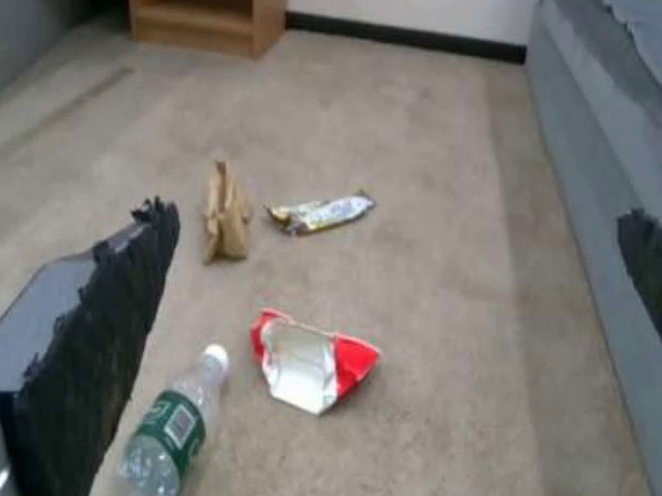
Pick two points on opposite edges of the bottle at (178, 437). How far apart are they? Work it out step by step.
Real size ≈ 5.9 cm
Edges: (143, 419), (200, 448)
Apparent size = √((200 − 143)² + (448 − 419)²) = 64 px
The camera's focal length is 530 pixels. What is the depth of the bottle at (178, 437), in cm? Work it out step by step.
Depth = focal length × real size / apparent size = 530 × 5.9 / 64 = 48.9 cm
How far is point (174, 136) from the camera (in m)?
1.128
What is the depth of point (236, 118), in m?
1.225
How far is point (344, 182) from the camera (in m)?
1.046
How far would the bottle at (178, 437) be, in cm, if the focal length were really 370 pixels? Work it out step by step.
Depth = focal length × real size / apparent size = 370 × 5.9 / 64 = 34.1 cm
